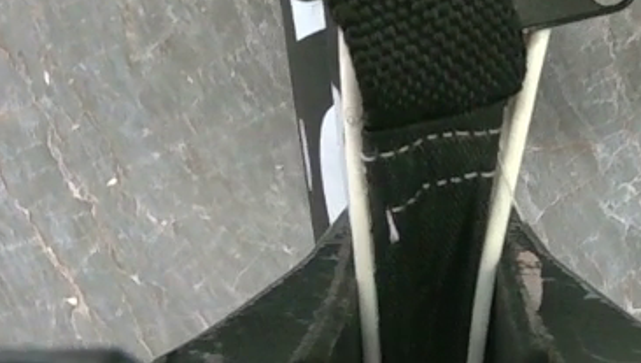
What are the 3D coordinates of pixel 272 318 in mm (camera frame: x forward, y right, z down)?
(91, -5, 16)

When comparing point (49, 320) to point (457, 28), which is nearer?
point (457, 28)

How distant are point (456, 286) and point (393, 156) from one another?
0.075ft

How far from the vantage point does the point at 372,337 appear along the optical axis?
0.118 meters

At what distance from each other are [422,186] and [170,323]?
1.077 ft

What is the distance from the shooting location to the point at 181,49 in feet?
1.175

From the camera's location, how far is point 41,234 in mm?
429

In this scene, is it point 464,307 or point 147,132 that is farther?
point 147,132

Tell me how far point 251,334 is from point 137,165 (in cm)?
31.5

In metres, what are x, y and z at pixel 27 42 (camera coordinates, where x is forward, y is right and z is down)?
(0.389, -0.140, -0.068)

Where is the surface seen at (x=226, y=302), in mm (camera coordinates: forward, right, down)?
(399, -45, 60)

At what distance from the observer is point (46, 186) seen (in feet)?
1.365

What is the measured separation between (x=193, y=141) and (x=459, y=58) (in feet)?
0.922

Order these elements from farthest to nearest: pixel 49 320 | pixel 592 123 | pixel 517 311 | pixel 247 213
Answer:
1. pixel 49 320
2. pixel 247 213
3. pixel 592 123
4. pixel 517 311

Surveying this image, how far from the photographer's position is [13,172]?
0.421m

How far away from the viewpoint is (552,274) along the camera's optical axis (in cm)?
9.9

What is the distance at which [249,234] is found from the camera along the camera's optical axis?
37.9cm

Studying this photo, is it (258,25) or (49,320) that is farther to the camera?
(49,320)

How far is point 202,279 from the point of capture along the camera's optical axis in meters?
0.400

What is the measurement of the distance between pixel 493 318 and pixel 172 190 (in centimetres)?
28.6

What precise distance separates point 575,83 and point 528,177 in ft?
0.152

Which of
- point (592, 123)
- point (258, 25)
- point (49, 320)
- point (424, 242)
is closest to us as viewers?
point (424, 242)

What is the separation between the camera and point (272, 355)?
0.262ft
